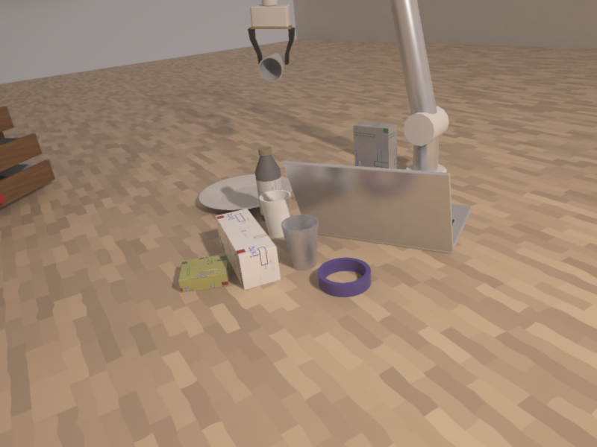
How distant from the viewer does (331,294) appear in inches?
31.63

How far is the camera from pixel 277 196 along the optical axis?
103.6 centimetres

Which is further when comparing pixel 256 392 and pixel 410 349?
pixel 410 349

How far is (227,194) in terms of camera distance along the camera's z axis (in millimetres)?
1273

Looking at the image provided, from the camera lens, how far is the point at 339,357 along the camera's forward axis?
0.667m

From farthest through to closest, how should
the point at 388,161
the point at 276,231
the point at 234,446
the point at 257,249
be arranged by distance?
the point at 388,161 → the point at 276,231 → the point at 257,249 → the point at 234,446

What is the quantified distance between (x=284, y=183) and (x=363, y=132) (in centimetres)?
26.5

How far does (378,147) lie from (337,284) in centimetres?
43.8

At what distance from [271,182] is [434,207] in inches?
15.04

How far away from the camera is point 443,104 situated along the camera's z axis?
198.4cm

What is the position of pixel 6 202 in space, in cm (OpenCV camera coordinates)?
(-81.4, -5.9, 132.2)

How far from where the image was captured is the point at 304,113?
2082mm

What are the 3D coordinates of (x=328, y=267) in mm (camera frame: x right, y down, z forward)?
(55, 79, 857)

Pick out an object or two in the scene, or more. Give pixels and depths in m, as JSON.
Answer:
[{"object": "box", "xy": [204, 273], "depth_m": 0.859}, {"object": "cup", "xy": [275, 210], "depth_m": 0.985}, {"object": "laptop", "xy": [380, 204], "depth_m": 0.869}]

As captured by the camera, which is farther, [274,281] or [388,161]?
[388,161]

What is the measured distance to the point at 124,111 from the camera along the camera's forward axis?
254.4 centimetres

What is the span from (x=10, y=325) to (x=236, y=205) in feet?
1.827

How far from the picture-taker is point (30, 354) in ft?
2.426
